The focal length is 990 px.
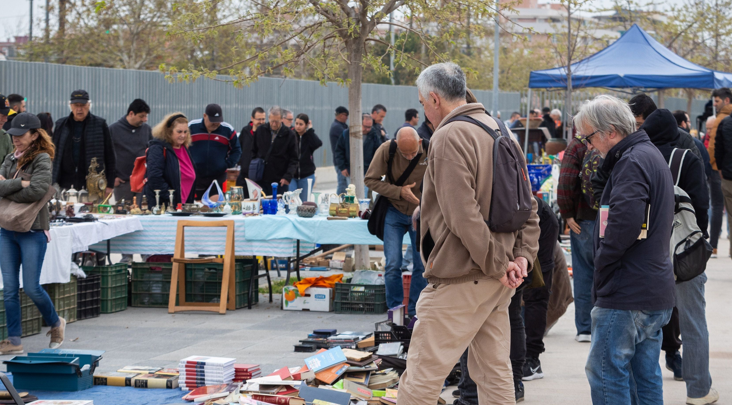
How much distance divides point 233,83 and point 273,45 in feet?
2.59

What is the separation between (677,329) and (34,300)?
4.97 metres

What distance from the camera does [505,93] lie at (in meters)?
40.7

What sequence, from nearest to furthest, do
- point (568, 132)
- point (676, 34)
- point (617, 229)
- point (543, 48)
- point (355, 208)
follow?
point (617, 229)
point (355, 208)
point (568, 132)
point (676, 34)
point (543, 48)

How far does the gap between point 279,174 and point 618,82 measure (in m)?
6.07

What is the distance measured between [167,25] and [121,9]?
22596mm

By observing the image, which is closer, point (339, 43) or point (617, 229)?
point (617, 229)

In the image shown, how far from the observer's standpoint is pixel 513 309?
6.22 m

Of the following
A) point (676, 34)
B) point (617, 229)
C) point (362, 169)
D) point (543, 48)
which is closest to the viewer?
point (617, 229)

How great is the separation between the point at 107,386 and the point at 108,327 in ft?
7.93

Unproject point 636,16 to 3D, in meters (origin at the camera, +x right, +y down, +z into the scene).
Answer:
(8.84, -6.09, 32.52)

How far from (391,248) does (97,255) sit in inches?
154

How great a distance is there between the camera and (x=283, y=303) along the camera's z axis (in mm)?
10452

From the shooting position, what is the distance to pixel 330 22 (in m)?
12.1

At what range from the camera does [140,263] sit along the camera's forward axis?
1056 centimetres

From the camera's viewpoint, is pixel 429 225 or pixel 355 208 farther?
pixel 355 208

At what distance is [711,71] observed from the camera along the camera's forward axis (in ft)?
54.5

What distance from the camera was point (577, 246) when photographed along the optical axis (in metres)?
8.33

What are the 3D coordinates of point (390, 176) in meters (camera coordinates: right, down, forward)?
(0.20, -0.22, 8.35)

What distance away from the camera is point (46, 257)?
8.87m

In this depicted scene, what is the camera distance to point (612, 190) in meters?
4.92

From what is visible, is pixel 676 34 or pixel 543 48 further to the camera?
pixel 543 48

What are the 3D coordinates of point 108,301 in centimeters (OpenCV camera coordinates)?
(-265, 101, 1007)
